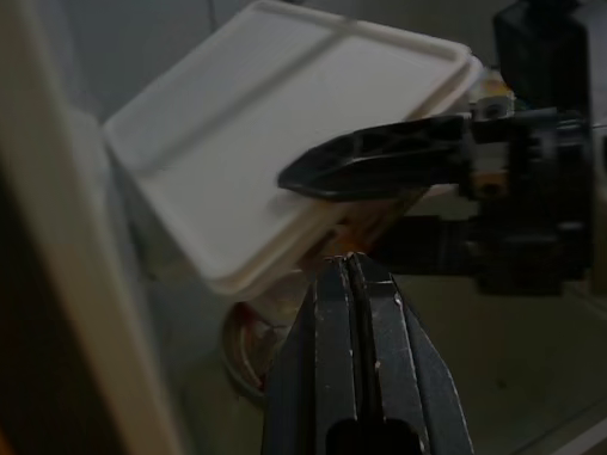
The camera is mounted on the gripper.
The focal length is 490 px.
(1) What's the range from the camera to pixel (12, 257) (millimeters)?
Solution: 118
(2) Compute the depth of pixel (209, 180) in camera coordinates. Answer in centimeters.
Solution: 23.8
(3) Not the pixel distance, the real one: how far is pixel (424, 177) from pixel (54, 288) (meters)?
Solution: 0.115
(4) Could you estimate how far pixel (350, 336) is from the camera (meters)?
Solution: 0.078
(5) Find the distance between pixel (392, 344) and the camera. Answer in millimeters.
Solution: 76
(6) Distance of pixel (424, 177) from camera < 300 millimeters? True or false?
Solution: true
